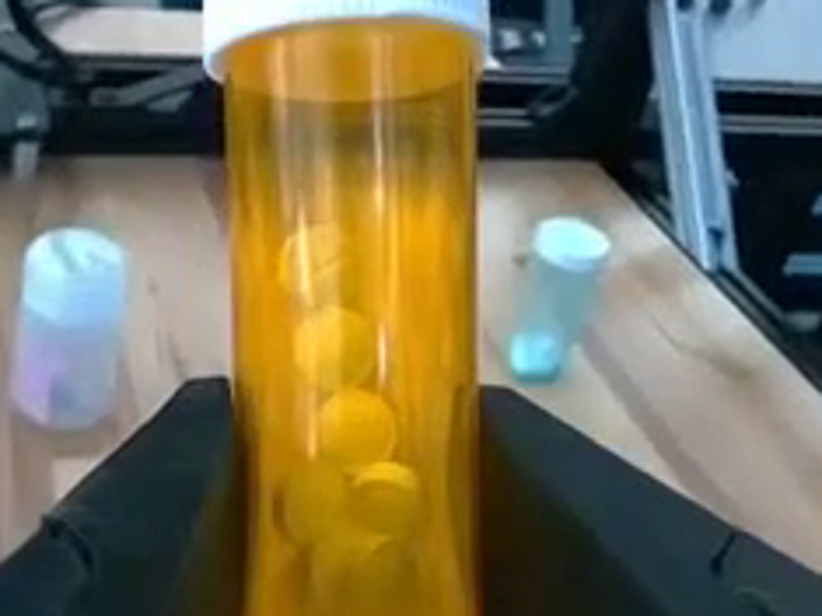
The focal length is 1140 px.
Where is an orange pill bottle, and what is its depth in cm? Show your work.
Position in the image: (351, 334)
Endpoints: (232, 327), (477, 327)
Size in the image = 477 - 232 = 245 px
Actual size ~ 2.1 cm
Distance = focal length * actual size / size in the image = 1140 * 2.1 / 245 = 9.8 cm
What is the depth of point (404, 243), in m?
0.095
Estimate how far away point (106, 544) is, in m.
0.072
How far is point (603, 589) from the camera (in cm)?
7.2
